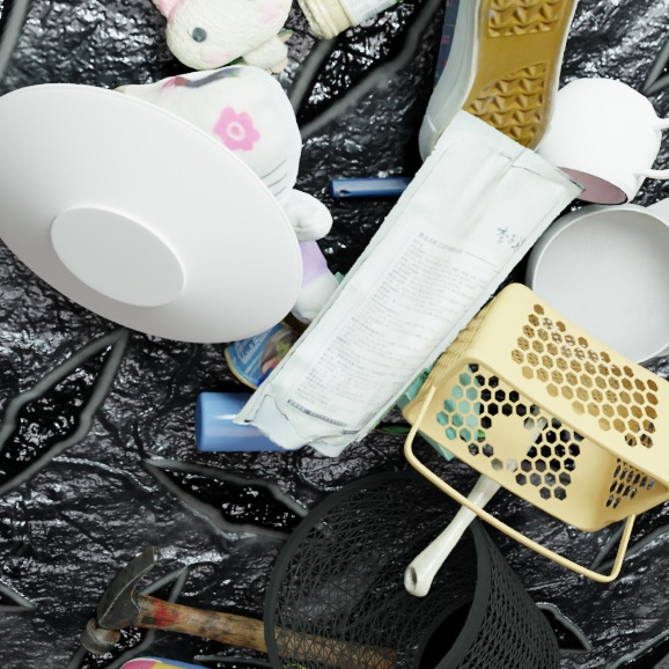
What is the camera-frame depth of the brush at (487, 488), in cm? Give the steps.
Opposite edges: (404, 570), (620, 570)
Actual size across the line of sight ≈ 18.2 cm
Size in pixels = 620 − 404 = 216 px
Focal length ≈ 1060 px
Distance = focal length × actual size / size in pixels = 1060 × 18.2 / 216 = 89.3 cm
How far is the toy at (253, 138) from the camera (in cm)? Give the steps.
Opposite edges: (123, 85), (309, 321)
Actual size across the line of sight ≈ 20.4 cm
Size in pixels = √((309 − 123)² + (321 − 85)²) = 300 px
Distance = focal length × actual size / size in pixels = 1060 × 20.4 / 300 = 72.1 cm
